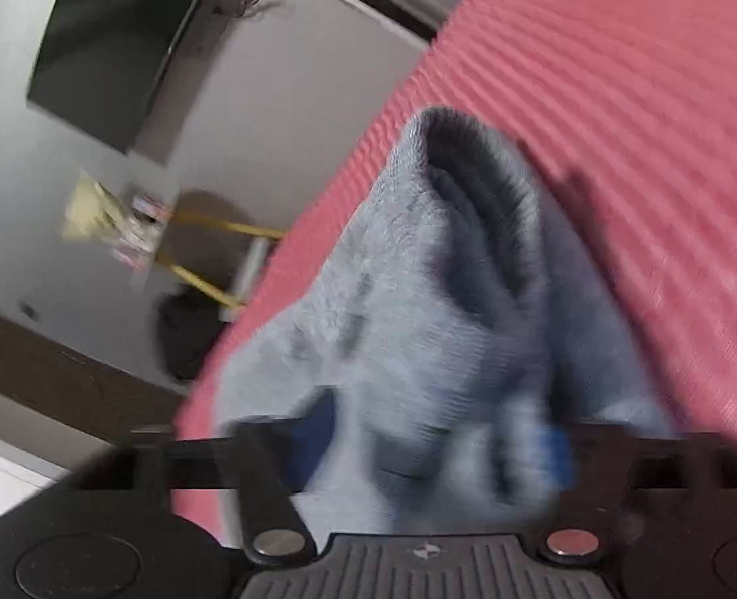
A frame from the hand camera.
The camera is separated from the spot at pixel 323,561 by 0.06 meters.
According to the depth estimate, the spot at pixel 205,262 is 2.25 meters from the camera.
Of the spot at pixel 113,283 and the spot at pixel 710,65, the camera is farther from the spot at pixel 113,283.
